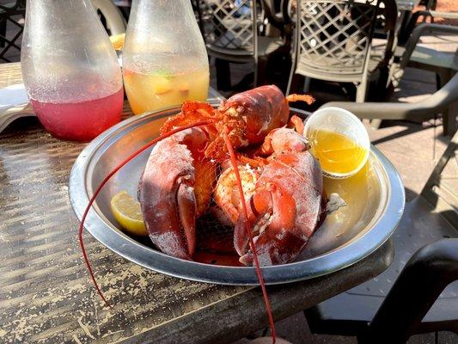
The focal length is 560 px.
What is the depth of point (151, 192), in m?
0.457
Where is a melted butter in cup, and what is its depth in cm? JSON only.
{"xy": [338, 141], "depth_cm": 59.0}
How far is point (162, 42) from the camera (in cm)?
58.8
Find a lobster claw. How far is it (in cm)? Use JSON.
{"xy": [171, 193], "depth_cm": 45.4}
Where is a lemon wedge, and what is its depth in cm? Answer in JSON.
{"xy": [128, 213], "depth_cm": 48.5}
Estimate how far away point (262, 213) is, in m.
0.448
